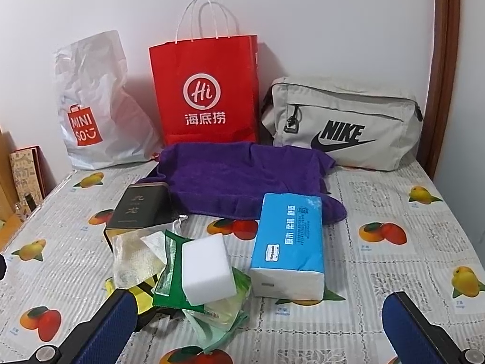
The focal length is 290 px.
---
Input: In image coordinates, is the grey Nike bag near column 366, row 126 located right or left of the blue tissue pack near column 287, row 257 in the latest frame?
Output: right
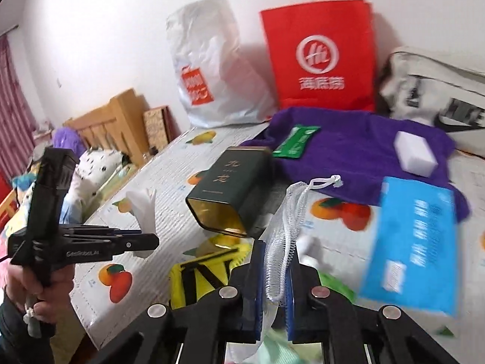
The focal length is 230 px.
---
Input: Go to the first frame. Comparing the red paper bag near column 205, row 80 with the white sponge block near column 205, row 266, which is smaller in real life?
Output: white sponge block
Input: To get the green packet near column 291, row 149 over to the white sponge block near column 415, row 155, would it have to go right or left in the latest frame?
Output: right
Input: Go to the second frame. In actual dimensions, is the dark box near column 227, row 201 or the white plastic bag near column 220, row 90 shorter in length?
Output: dark box
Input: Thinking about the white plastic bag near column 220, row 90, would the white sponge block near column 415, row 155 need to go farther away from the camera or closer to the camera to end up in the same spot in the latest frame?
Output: farther
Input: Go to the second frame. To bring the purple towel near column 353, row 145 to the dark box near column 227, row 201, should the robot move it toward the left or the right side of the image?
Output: left
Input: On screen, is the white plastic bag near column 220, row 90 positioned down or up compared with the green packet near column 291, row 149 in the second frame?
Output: up
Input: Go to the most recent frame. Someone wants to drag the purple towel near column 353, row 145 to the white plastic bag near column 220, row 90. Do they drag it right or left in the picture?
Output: left
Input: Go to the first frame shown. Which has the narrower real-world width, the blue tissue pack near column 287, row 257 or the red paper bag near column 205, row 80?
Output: blue tissue pack
